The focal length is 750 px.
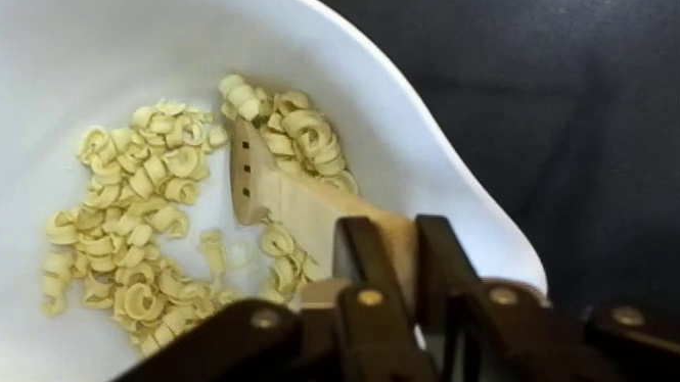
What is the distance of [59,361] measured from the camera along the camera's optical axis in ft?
1.328

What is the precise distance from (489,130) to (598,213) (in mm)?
75

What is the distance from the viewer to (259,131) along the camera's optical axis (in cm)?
38.8

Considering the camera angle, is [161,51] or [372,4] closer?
[161,51]

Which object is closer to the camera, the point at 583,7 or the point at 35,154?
the point at 35,154

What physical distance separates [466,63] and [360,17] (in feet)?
0.217

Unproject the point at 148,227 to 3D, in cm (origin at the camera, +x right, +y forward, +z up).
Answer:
(-11.1, 42.5, -2.1)

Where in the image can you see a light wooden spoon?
(309,207)

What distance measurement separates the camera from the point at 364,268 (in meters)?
0.145

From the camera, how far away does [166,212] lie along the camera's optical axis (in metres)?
0.424

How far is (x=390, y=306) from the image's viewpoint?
126 mm

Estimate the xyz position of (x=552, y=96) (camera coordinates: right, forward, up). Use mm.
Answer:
(116, 430, 52)

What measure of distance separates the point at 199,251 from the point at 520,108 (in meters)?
0.199

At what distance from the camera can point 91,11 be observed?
0.330 metres

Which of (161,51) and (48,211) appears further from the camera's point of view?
(48,211)

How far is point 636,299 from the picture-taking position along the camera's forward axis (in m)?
0.435

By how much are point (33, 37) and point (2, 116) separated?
0.051 metres

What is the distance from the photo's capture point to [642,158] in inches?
16.83
